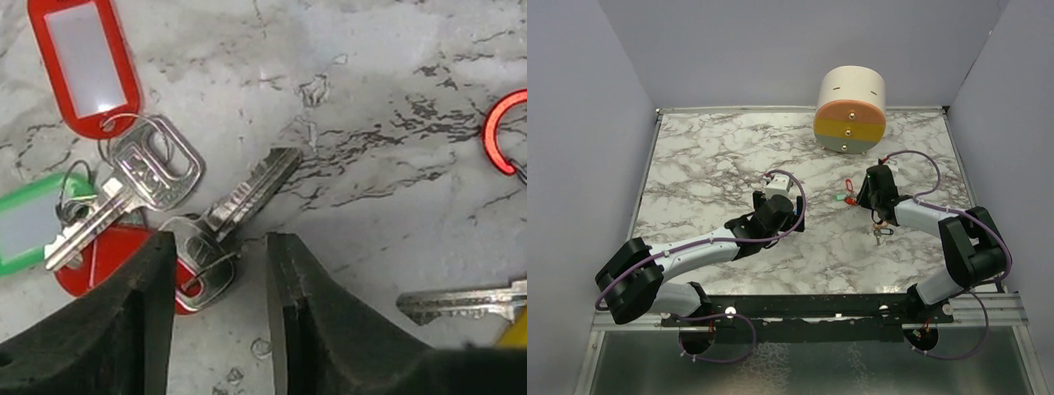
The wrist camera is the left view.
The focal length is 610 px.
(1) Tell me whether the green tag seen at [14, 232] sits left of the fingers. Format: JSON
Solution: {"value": true}
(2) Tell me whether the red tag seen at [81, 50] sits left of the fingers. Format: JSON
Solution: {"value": true}
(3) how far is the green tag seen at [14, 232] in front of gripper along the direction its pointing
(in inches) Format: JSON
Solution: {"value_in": 0.8}
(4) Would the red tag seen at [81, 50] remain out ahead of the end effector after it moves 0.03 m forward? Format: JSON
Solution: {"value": true}
